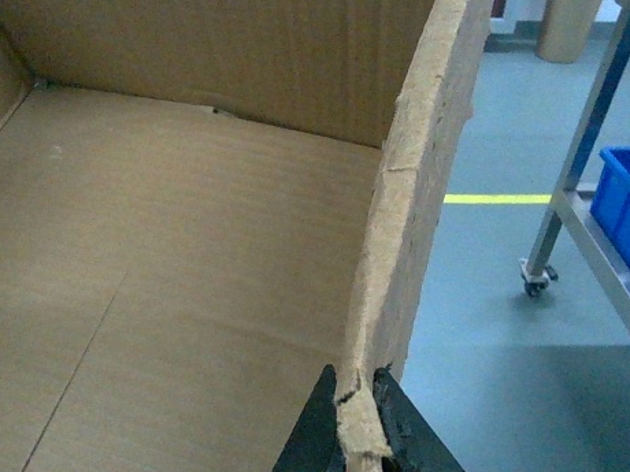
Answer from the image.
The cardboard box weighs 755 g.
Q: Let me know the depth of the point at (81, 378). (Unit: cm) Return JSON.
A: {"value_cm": 26.1}
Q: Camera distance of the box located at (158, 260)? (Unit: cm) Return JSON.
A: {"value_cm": 29.8}
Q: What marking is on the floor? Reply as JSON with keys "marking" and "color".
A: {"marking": "straight line", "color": "yellow"}
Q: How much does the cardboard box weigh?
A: The cardboard box weighs 755 g.
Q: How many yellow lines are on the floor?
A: One yellow line
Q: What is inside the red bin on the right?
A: The bin on the right is blue, not red, and its contents can't be seen.
